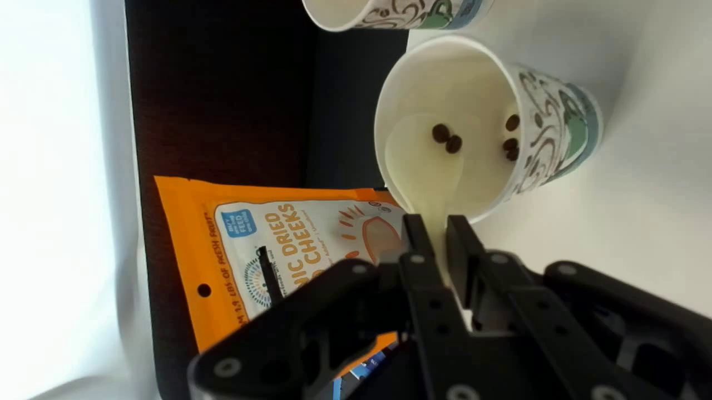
depth of the point at (141, 296) (cm): 104.1
the point at (490, 220) or the point at (25, 334) farther away: point at (25, 334)
estimated depth of the point at (225, 344) (cm): 9.1
